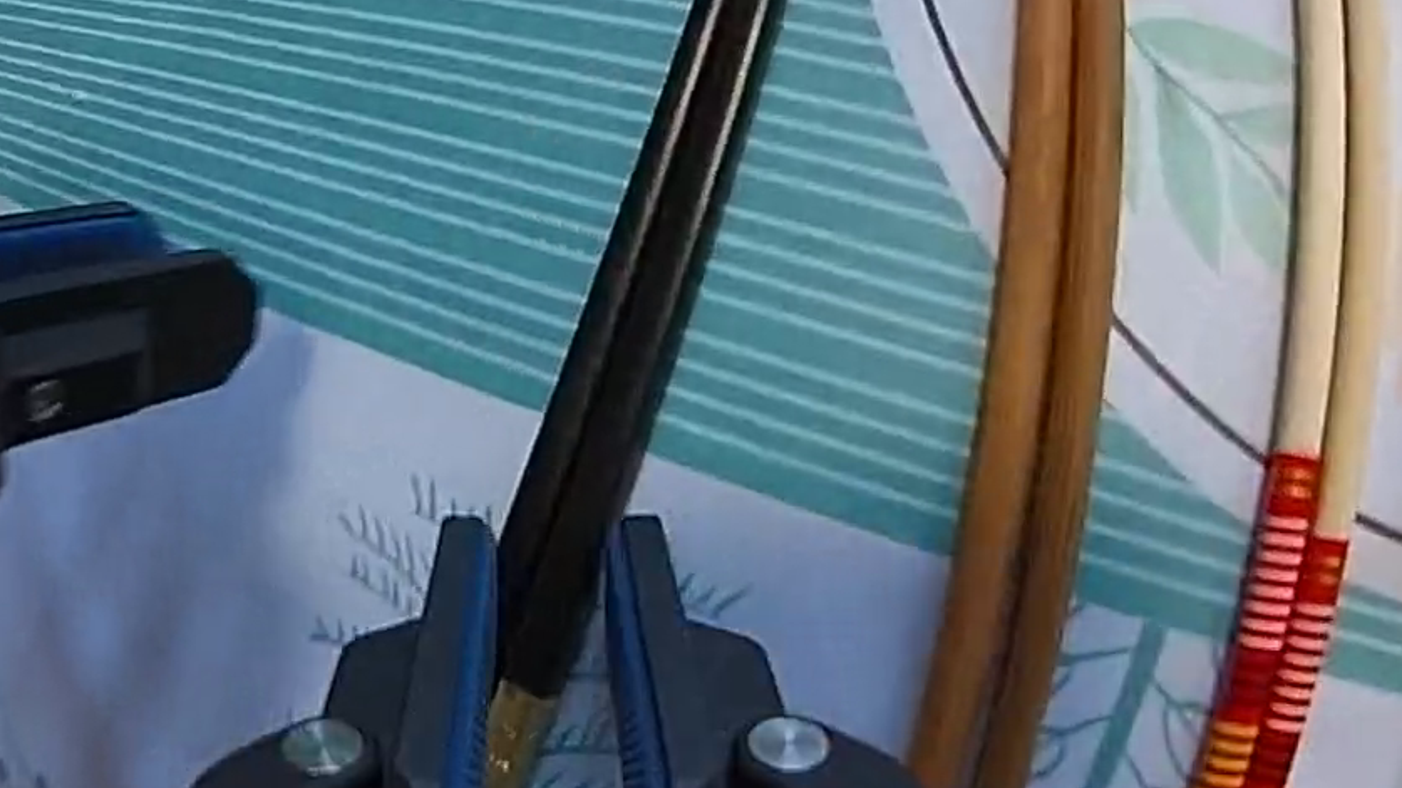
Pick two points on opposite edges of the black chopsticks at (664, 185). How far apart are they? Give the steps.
Physical size ≈ 1.2 cm
Edges: (630, 174), (726, 206)
Apparent size = √((726 − 630)² + (206 − 174)²) = 101 px
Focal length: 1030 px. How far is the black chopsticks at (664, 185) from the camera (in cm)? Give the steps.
Depth = focal length × physical size ÷ apparent size = 1030 × 1.2 ÷ 101 = 12.2 cm
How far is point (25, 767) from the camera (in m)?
0.17
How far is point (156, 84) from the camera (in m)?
0.17
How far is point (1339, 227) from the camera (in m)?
0.09
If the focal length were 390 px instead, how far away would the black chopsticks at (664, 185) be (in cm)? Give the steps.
Depth = focal length × physical size ÷ apparent size = 390 × 1.2 ÷ 101 = 4.6 cm
